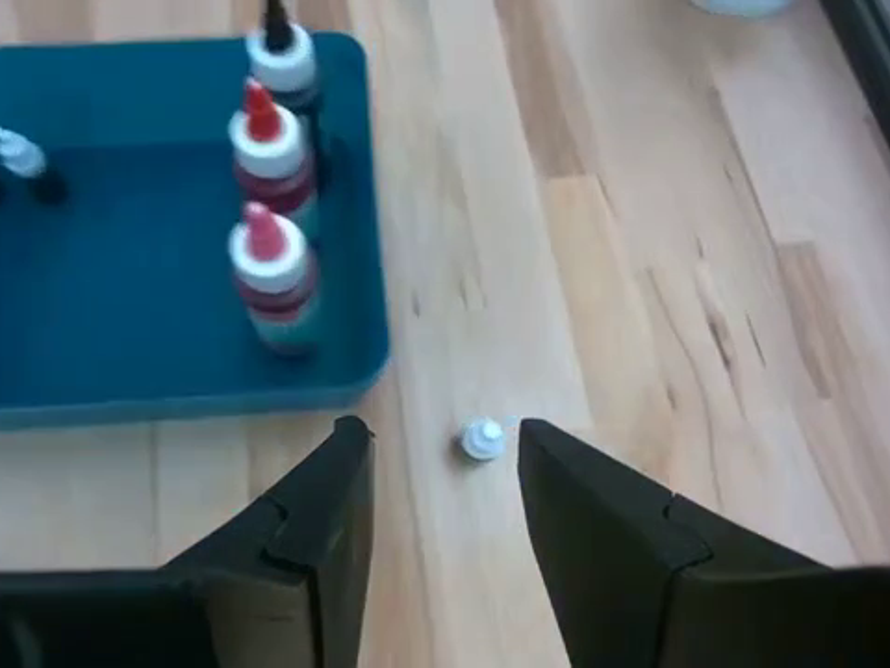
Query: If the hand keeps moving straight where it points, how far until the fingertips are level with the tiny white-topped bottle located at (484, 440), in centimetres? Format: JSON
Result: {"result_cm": 13.3}
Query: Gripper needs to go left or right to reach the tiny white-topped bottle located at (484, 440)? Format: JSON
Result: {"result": "right"}
